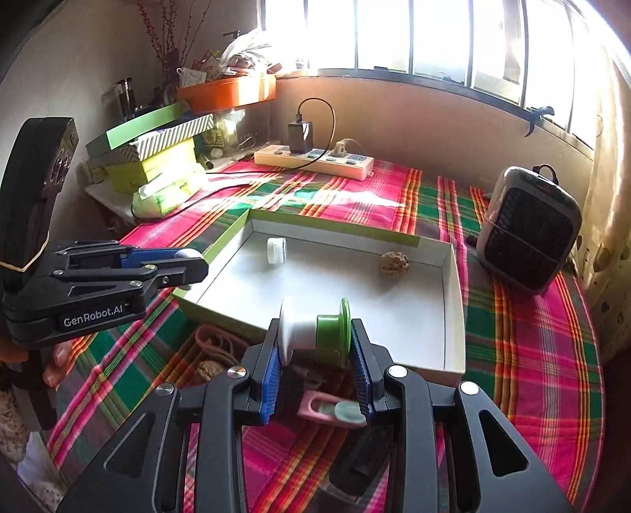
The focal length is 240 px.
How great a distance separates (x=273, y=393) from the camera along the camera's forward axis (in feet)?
0.261

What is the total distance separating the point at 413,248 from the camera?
0.245m

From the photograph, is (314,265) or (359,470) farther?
(314,265)

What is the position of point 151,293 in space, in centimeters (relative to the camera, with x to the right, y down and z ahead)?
(-8.9, 1.6, 11.2)

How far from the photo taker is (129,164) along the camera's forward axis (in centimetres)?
38.0

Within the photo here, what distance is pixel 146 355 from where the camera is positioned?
0.177 m

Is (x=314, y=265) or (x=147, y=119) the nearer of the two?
(x=314, y=265)

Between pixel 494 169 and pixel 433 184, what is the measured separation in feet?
0.619

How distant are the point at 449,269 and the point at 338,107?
51.7cm

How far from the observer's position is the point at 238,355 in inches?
6.88

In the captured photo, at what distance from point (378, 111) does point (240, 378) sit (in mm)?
609

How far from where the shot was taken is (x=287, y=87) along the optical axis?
0.542 meters

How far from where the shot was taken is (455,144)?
0.437 metres

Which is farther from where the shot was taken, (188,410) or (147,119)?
(147,119)

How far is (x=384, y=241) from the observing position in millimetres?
252

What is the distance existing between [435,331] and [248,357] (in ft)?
0.559

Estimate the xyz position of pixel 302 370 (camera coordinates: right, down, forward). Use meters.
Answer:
(-0.008, 0.073, 0.157)
